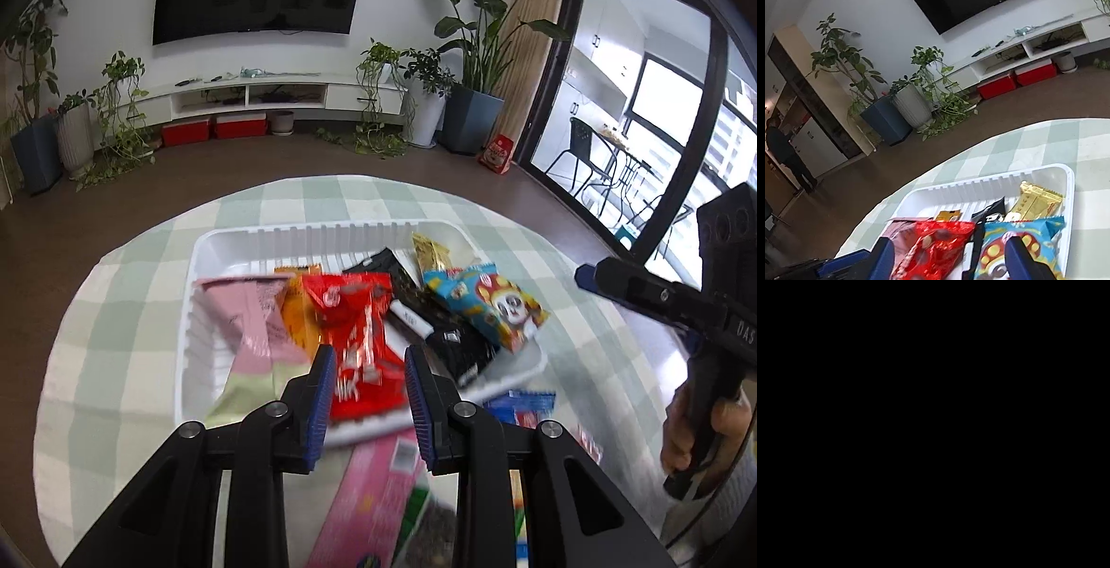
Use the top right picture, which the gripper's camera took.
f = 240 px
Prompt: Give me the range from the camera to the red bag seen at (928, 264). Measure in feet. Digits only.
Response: 0.7

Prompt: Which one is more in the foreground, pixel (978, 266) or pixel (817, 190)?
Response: pixel (978, 266)

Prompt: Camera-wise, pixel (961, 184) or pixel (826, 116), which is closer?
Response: pixel (961, 184)

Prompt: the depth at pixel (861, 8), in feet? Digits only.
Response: 7.6

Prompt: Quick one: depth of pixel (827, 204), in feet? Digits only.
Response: 8.8

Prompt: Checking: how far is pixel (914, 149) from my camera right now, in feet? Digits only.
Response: 7.3

